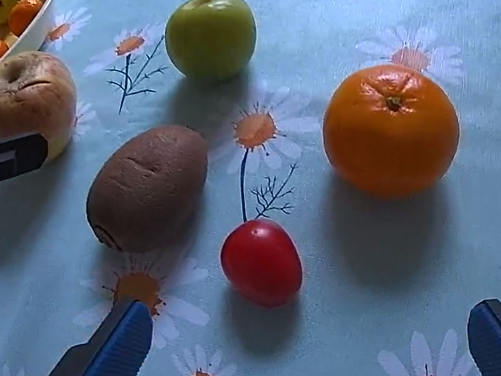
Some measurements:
Input: Getting the green apple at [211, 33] to the small orange citrus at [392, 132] means moving it which way on screen, right or left?
Output: right
Input: Quick check: is the small orange citrus more than 1 in wide?
Output: Yes.
Input: To drag the small orange citrus across to the green apple, does it go up or down in the image?
Output: up
